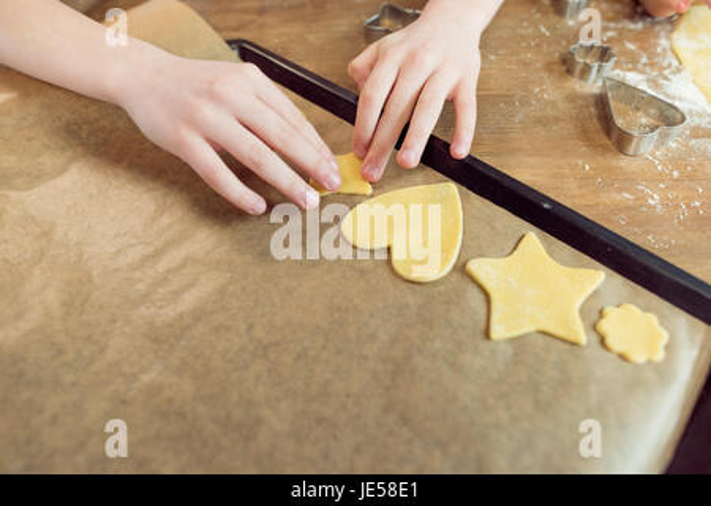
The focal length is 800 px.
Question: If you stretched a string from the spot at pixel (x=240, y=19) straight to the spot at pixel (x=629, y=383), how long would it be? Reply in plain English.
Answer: Straight-line distance, the spot at pixel (x=240, y=19) to the spot at pixel (x=629, y=383): 416 millimetres.

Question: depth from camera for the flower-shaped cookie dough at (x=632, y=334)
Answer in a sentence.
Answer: The flower-shaped cookie dough at (x=632, y=334) lies at roughly 422 millimetres from the camera.

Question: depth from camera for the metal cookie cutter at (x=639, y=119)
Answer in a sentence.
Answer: From where the picture was taken, the metal cookie cutter at (x=639, y=119) is about 545 millimetres away.

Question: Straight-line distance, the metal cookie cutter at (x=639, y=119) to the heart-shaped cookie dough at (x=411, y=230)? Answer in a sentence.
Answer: The heart-shaped cookie dough at (x=411, y=230) lies at a distance from the metal cookie cutter at (x=639, y=119) of about 193 millimetres.

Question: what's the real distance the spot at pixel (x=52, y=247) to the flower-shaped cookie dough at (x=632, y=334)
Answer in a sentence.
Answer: The real-world distance between the spot at pixel (x=52, y=247) and the flower-shaped cookie dough at (x=632, y=334) is approximately 332 millimetres.

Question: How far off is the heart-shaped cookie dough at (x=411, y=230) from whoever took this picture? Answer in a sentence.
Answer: From the lens, the heart-shaped cookie dough at (x=411, y=230) is about 472 millimetres away.

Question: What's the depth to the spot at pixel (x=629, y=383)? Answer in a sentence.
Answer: The range from the camera to the spot at pixel (x=629, y=383) is 411 millimetres.

